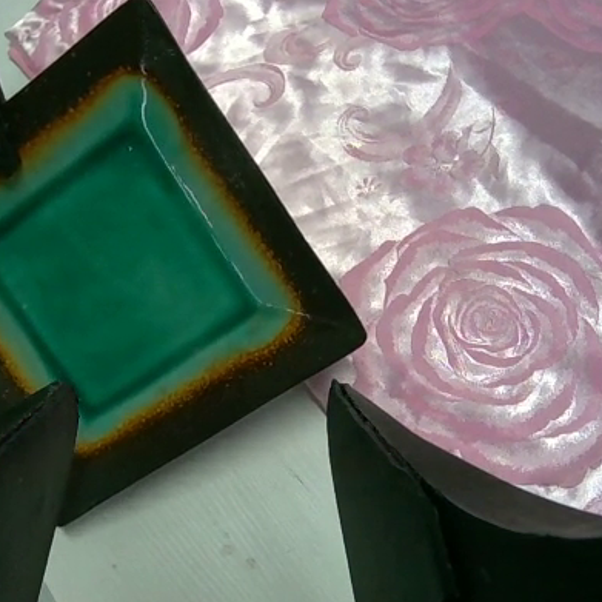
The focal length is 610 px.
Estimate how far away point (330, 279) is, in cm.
30.0
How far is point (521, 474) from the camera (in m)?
0.305
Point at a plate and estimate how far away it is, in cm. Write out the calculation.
Position in the image: (139, 270)
Edge pixels: (8, 123), (211, 433)
Span in the image = √((211 - 8)² + (433 - 123)²) = 371 px
True span ≈ 19.7 cm
Distance from the camera = focal length · true span / span in the image = 610 · 19.7 / 371 = 32.4 cm
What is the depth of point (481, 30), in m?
0.387
